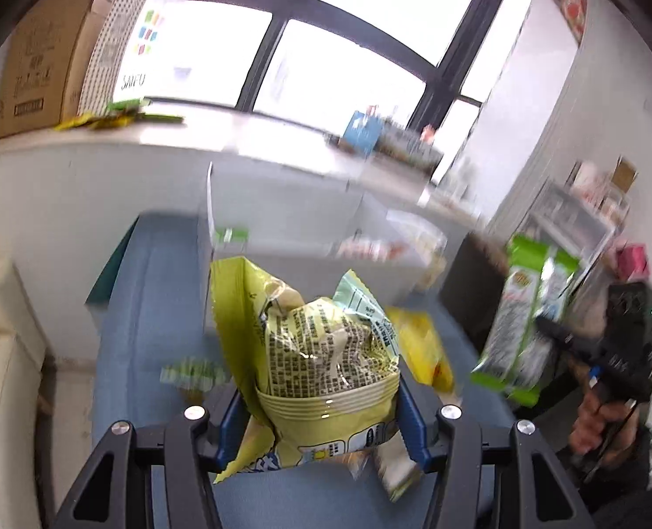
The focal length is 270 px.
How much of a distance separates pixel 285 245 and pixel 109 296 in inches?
16.31

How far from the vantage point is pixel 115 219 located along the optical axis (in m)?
0.391

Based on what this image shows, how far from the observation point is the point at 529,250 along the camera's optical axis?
0.202 meters

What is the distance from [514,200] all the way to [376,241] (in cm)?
64.7

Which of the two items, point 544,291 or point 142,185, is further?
point 142,185

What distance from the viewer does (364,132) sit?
0.869 m

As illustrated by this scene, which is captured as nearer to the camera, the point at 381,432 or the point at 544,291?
the point at 381,432

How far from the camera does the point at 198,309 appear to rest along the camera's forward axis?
301mm

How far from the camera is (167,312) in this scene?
0.909ft

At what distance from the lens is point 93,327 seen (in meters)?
0.486

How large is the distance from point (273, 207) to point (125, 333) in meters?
0.303

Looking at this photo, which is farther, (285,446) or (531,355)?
(531,355)

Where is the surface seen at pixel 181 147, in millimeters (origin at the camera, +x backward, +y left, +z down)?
(-375, 238, -201)

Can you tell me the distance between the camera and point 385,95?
97.2 cm

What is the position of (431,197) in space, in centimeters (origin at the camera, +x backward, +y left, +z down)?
(-82.1, -34.3, -22.6)

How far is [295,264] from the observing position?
272 mm

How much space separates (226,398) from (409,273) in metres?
0.325

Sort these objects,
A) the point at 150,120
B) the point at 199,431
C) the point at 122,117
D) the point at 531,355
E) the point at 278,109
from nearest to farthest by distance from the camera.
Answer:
1. the point at 199,431
2. the point at 531,355
3. the point at 122,117
4. the point at 150,120
5. the point at 278,109

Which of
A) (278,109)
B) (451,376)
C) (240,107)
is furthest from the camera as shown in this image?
(278,109)

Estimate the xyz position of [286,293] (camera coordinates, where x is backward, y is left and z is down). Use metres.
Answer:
(-0.092, 0.014, 0.010)

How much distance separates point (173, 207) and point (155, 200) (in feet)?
0.127

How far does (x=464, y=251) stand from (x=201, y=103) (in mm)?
1046

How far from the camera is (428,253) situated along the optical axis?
1.706ft
